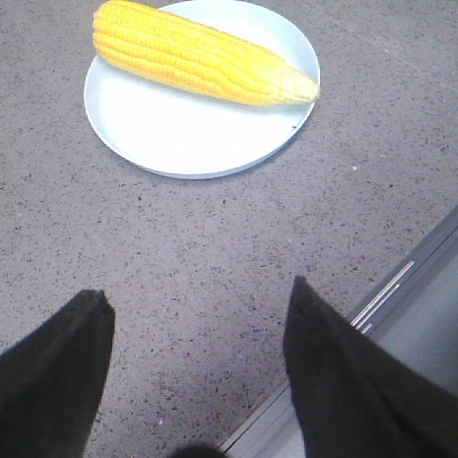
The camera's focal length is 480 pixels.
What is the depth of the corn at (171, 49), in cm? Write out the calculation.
Real size ≈ 17.8 cm
Opposite edges: (93, 22), (315, 99)
Size in pixels = √((315 - 93)² + (99 - 22)²) = 235 px
Distance = focal length · real size / size in pixels = 480 · 17.8 / 235 = 36.4 cm
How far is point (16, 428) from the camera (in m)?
0.072
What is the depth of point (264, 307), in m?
0.298
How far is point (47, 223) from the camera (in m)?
0.347
